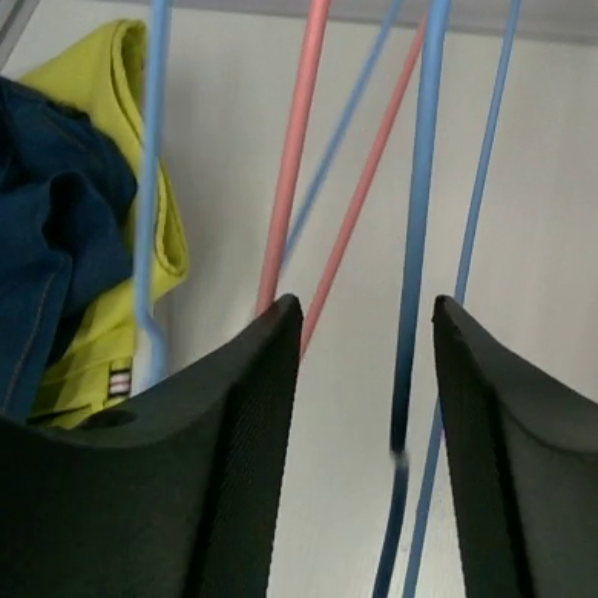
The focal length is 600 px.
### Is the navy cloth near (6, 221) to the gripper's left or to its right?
left

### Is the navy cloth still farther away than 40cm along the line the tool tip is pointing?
nope

